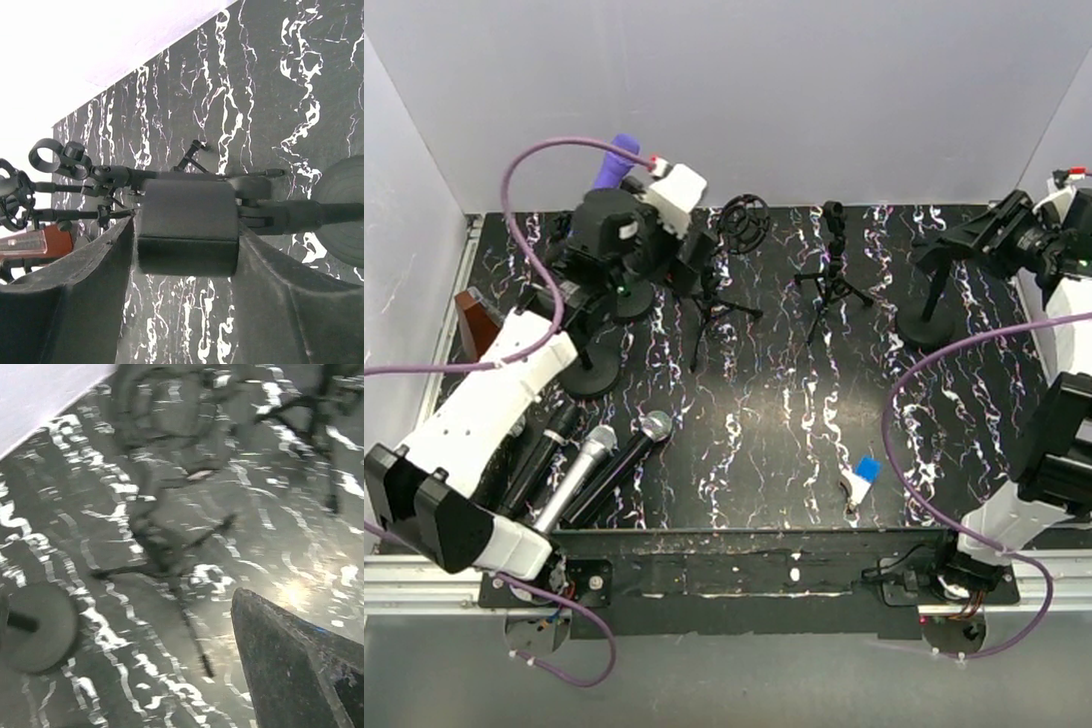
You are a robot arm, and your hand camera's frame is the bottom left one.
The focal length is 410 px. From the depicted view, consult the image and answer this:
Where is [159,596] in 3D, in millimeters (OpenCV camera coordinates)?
(-27, 58, 465)

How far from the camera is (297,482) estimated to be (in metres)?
0.488

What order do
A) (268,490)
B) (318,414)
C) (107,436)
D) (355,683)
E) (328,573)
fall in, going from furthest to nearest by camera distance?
(107,436), (268,490), (328,573), (318,414), (355,683)

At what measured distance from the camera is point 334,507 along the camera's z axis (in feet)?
1.551

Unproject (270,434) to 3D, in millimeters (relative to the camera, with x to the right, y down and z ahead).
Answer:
(106, -136, 513)

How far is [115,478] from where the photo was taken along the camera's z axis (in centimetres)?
52.2

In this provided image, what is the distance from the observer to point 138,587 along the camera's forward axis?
1.545 feet

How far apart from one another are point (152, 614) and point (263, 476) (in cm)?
20.9

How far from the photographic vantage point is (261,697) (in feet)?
0.409

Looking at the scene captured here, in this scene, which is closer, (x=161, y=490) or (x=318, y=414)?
(x=318, y=414)

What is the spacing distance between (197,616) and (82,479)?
237 mm

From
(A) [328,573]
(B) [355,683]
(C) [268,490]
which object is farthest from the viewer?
(C) [268,490]

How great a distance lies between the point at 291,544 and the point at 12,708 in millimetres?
367

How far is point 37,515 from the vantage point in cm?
52.1

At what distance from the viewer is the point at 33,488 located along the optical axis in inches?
21.05

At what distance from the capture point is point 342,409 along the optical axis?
415 mm

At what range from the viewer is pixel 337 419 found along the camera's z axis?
19.95 inches

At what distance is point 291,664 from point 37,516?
18.71 inches

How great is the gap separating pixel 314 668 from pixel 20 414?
0.550 m

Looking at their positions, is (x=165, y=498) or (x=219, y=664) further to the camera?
(x=165, y=498)

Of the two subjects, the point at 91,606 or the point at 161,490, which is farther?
the point at 161,490

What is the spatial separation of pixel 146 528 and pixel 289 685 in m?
0.188

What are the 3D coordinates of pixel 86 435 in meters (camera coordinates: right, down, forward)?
(-0.132, -0.154, 0.550)
